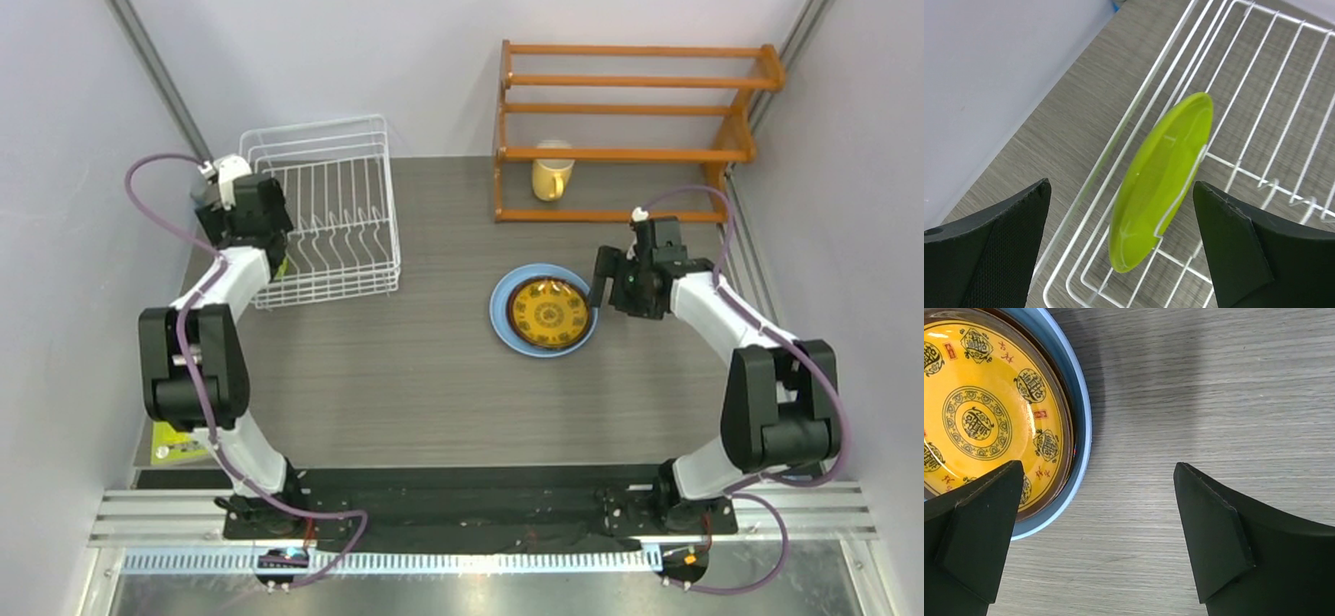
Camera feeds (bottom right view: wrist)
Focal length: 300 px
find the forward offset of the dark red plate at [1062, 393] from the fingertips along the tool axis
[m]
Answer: 0.047 m
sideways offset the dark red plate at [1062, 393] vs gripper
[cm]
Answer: left 2.1 cm
